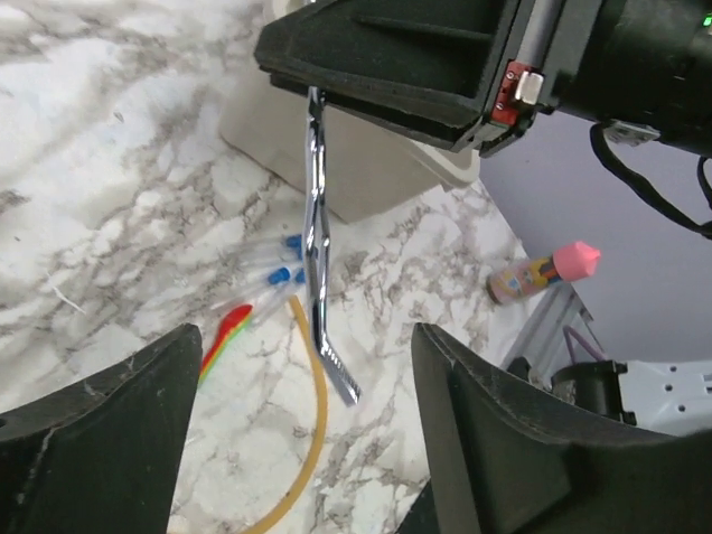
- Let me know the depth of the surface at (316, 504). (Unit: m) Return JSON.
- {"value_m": 0.374}
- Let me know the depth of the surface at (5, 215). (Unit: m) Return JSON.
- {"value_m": 0.302}
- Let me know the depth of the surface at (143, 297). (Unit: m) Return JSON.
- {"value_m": 0.343}
